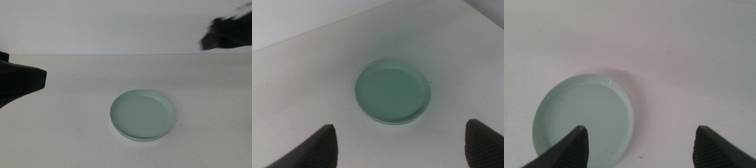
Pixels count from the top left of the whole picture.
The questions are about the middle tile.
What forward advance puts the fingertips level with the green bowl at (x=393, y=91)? 41.0 cm.
